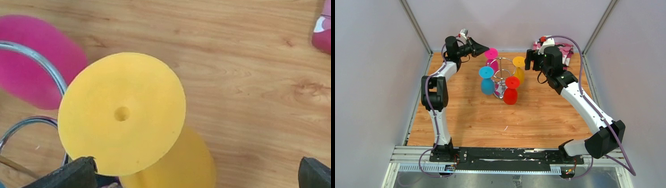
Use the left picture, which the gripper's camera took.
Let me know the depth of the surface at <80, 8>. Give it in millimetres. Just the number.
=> 583
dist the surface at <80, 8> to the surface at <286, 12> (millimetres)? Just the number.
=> 293
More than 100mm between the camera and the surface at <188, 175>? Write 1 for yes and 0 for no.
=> 1
